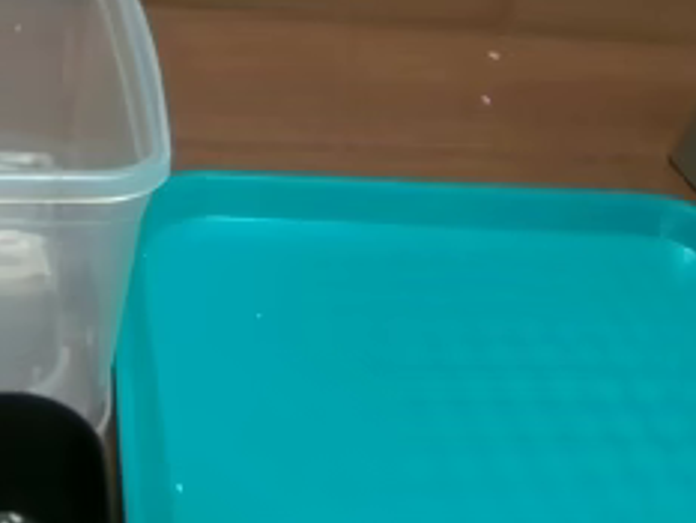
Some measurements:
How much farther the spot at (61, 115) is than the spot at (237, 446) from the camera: 88 mm.
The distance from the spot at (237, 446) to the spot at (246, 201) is 136 mm.
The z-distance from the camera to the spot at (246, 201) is 422 mm.
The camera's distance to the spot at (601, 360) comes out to 401 mm.
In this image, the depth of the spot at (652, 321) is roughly 433 mm.
